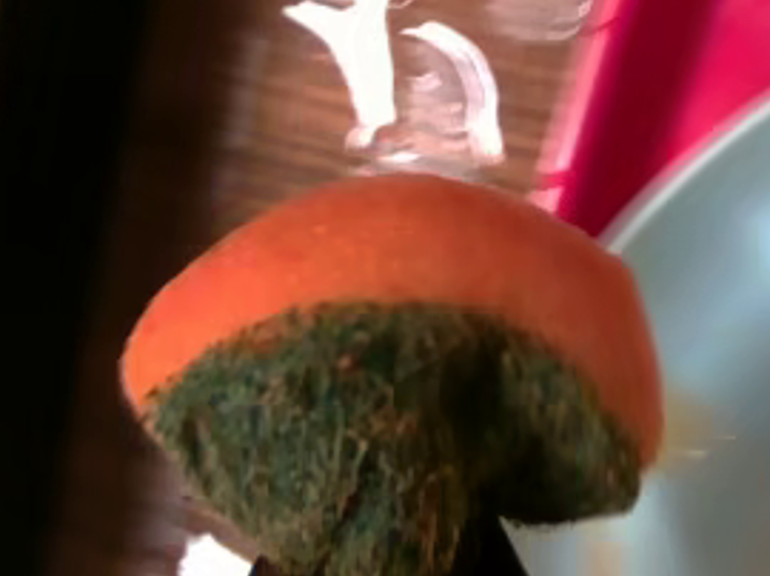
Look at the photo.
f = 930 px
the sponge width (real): 4cm
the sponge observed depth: 7cm
